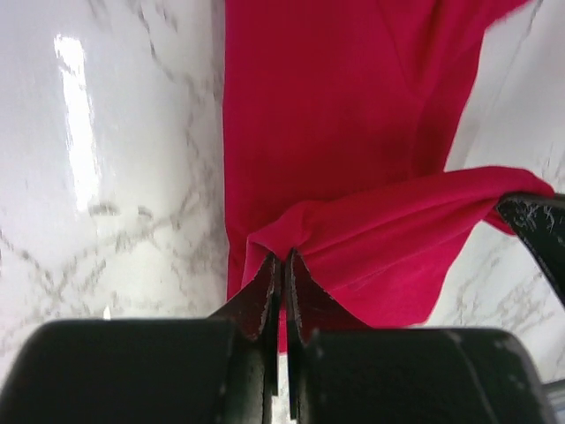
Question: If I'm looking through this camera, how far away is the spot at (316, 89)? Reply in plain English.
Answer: As far as I can tell, the spot at (316, 89) is 179 millimetres from the camera.

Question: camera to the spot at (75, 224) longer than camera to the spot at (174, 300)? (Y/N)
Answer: N.

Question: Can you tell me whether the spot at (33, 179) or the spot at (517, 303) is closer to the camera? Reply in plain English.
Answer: In this photo, of the spot at (33, 179) and the spot at (517, 303), the one closer to the camera is the spot at (33, 179).

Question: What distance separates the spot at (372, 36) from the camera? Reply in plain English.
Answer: The camera sees the spot at (372, 36) at a depth of 172 millimetres.

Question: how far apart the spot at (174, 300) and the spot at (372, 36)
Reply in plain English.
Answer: The spot at (372, 36) lies at a distance from the spot at (174, 300) of about 195 millimetres.

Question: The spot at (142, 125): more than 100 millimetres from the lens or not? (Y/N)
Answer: Y.

